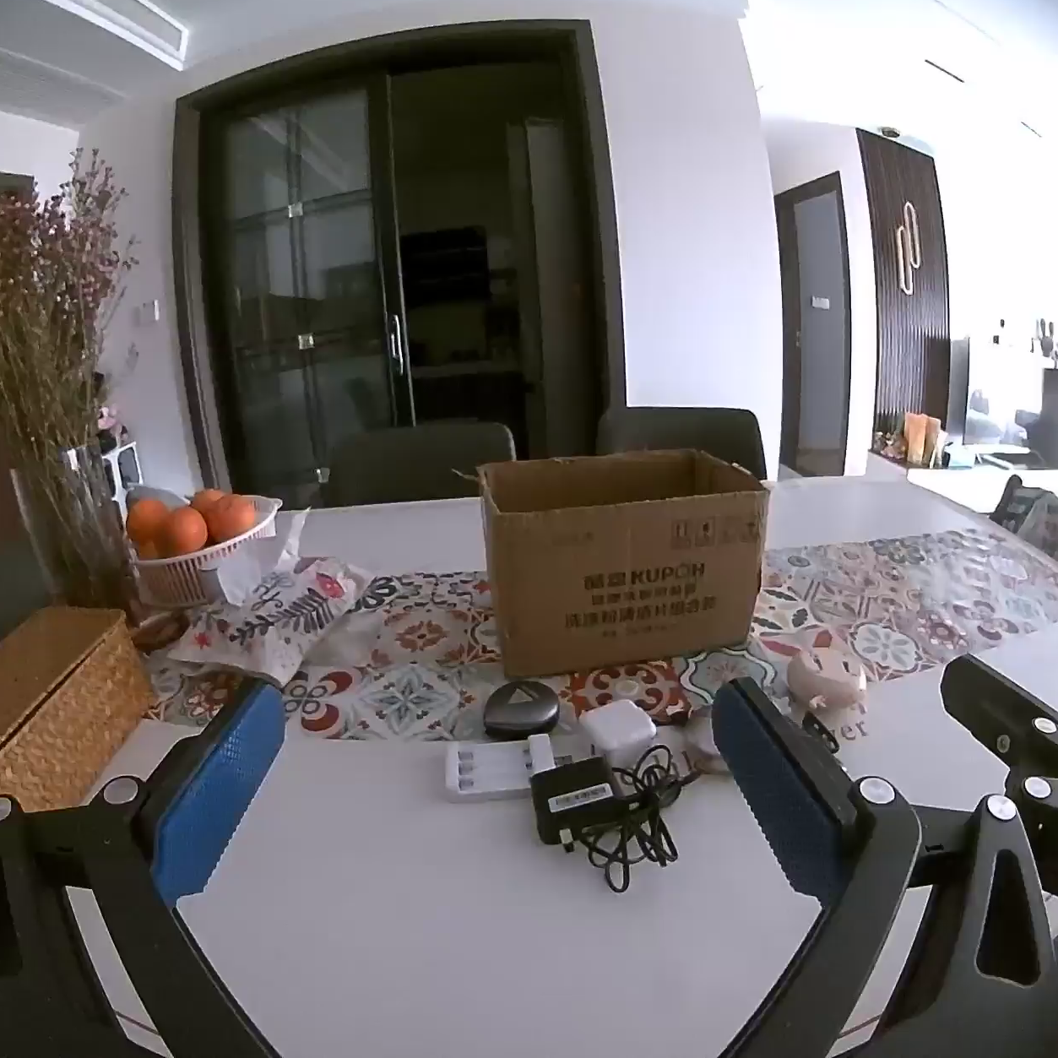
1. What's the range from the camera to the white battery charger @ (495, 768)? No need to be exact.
33 centimeters
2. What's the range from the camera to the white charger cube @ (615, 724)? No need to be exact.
33 centimeters
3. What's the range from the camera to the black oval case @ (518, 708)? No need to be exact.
36 centimeters
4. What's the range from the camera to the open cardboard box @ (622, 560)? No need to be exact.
39 centimeters
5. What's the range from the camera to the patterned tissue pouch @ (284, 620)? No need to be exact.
45 centimeters
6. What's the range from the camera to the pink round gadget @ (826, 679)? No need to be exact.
33 centimeters
